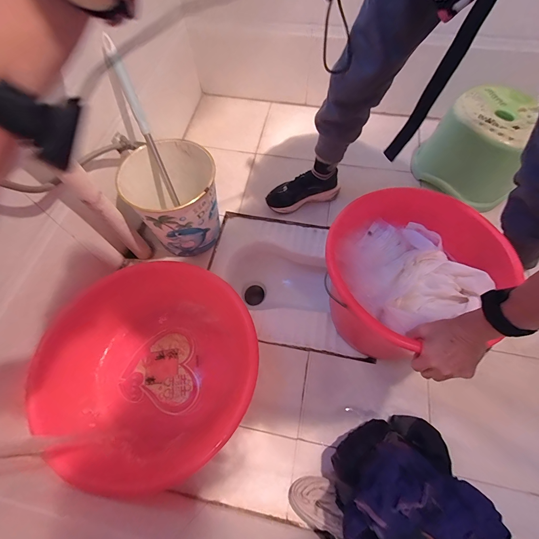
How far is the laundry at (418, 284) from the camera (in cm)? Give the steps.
Opposite edges: (353, 232), (458, 316)
Physical size: about 27.9 cm
Size in pixels = sqrt((458 - 353)^2 + (316 - 232)^2) = 134 px
Focal length: about 290 px
Distance = focal length * physical size / size in pixels = 290 * 27.9 / 134 = 60.4 cm
